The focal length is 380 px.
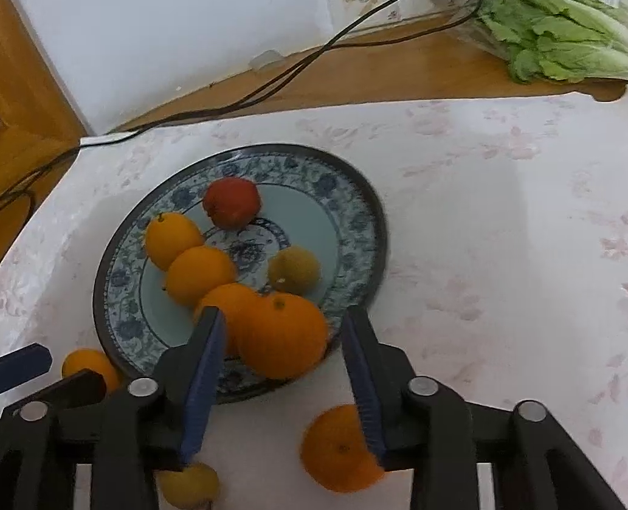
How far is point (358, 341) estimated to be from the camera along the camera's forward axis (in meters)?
0.10

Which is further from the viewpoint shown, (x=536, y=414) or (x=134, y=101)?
(x=134, y=101)

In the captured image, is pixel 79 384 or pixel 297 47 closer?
pixel 79 384

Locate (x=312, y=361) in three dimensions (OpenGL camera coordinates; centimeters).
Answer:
(0.0, -4.3, -14.7)

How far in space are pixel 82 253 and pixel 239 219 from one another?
14.3cm

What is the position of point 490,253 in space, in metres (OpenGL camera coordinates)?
(0.093, -0.001, -0.183)

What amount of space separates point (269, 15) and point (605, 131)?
1.178 ft

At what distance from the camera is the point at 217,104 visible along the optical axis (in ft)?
1.18

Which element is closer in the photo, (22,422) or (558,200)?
(22,422)

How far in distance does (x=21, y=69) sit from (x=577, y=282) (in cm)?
52.0

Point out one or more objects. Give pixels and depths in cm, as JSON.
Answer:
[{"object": "orange", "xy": [282, 335], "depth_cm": 14.1}, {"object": "blue-patterned plate", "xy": [349, 200], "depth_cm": 21.2}, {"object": "red apple", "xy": [232, 203], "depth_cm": 20.7}, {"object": "small yellow fruit", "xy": [295, 270], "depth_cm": 17.6}]

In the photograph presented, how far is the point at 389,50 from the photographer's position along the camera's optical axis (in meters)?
0.35

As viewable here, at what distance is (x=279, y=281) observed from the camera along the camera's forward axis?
0.18 metres

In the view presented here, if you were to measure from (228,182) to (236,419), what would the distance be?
0.13 meters

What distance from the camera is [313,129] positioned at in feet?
0.95

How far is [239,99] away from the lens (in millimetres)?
355

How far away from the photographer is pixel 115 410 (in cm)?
6.7

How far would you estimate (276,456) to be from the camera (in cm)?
14.6
